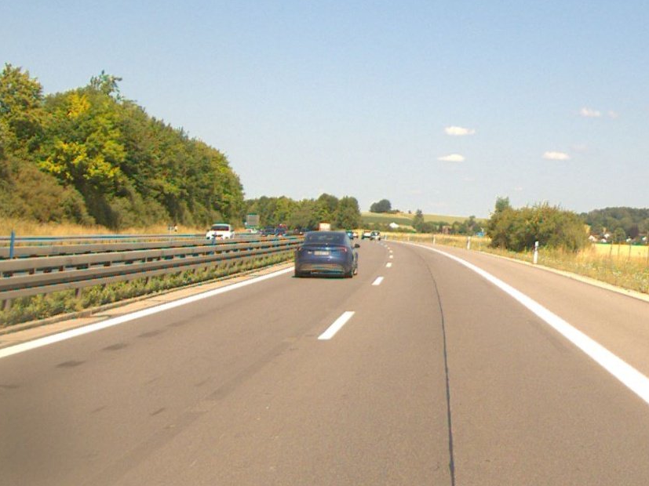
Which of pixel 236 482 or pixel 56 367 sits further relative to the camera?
pixel 56 367

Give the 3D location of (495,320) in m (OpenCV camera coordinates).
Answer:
(2.87, 1.25, 21.18)

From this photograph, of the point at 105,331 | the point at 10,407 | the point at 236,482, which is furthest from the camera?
the point at 105,331

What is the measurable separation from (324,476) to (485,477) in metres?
0.99

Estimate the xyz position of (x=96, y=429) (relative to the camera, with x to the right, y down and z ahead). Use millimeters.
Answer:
(-1733, 1361, 10033)

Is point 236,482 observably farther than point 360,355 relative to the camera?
No

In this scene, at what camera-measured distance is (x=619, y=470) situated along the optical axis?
26.1 feet

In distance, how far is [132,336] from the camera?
18404 mm

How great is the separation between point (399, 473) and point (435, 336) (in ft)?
33.4

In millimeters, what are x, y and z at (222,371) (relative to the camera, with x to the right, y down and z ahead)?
(-1087, 1316, 13927)

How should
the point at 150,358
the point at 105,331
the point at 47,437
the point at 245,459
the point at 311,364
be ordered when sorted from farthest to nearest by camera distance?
the point at 105,331 → the point at 150,358 → the point at 311,364 → the point at 47,437 → the point at 245,459

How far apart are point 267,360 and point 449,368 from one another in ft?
7.30

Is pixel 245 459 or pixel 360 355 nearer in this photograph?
pixel 245 459

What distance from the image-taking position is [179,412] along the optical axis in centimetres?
1073

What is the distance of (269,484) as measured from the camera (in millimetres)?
7715

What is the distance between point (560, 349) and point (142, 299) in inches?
527

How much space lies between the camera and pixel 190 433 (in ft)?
32.0

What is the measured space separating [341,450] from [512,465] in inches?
50.3

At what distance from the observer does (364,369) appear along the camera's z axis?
45.7 ft

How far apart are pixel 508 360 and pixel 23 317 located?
28.9ft

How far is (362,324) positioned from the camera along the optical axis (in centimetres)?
2009

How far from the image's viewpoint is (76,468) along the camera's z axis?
27.2ft

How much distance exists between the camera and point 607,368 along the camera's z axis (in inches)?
543
